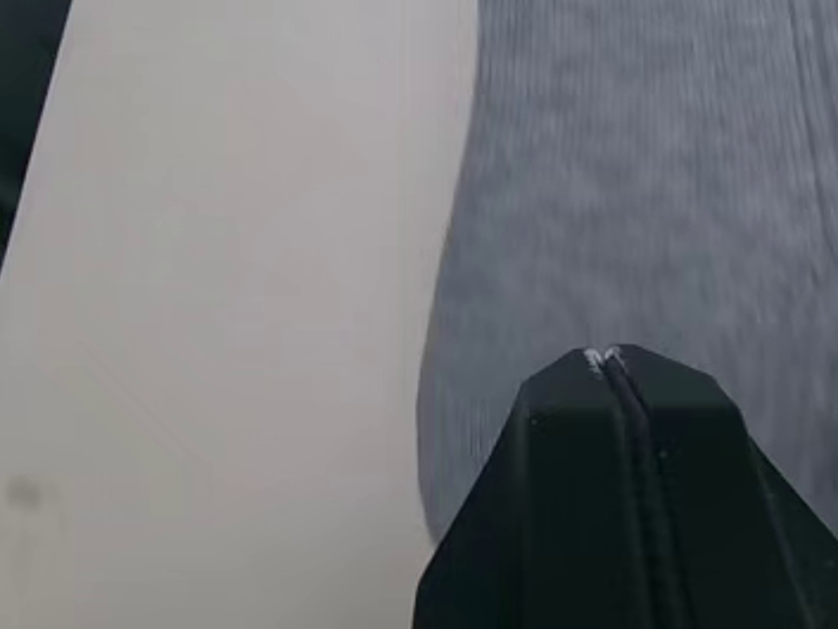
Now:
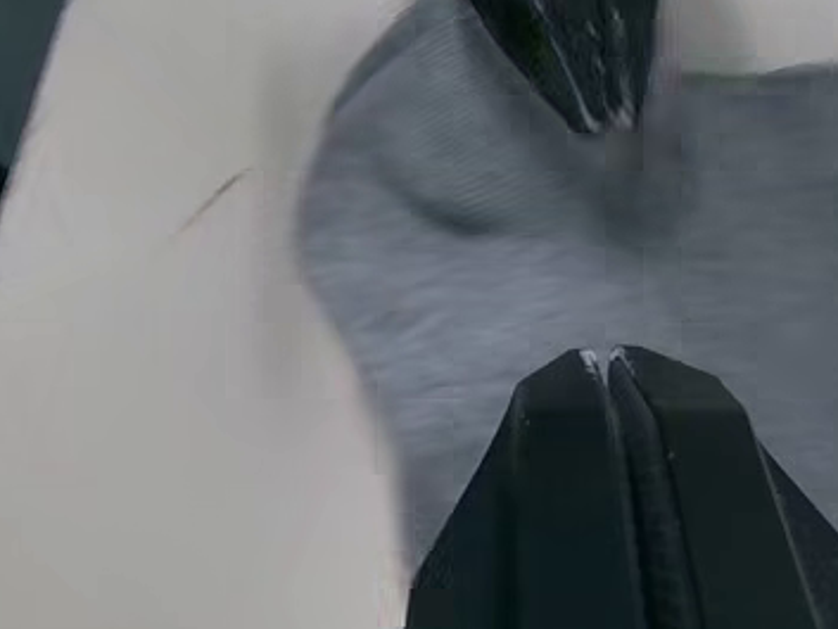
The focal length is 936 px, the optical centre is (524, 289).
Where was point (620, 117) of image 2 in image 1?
moved
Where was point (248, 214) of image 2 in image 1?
out of view
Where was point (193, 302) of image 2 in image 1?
out of view
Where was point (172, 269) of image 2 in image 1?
out of view
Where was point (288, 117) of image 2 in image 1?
out of view
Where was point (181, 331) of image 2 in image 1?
out of view
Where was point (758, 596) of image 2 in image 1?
on the gripper
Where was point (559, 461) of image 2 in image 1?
on the gripper
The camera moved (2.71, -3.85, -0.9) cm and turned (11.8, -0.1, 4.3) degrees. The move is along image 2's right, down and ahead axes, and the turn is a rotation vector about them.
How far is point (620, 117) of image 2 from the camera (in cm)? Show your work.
Same point in image 1: it moved, so can't triangulate
Depth by eye ≈ 11.1 cm
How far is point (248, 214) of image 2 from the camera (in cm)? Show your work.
Same point in image 1: out of view, so can't triangulate
Depth by eye ≈ 17.3 cm
